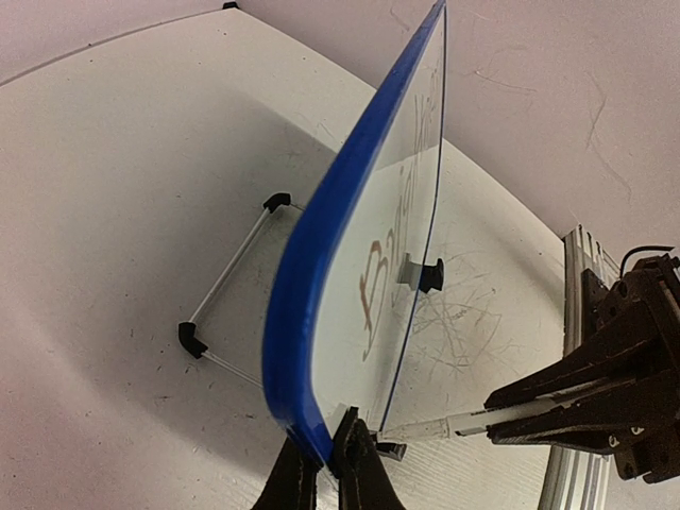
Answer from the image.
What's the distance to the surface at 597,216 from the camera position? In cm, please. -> The camera is 49 centimeters from the surface at 597,216.
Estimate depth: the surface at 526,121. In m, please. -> Maybe 0.47 meters.
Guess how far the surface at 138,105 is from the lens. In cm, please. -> Its depth is about 32 centimeters.
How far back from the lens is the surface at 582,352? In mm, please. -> Somewhere near 118 millimeters.
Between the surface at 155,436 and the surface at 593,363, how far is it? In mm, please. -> Best guess: 231 millimeters.
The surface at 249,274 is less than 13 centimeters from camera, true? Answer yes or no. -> No
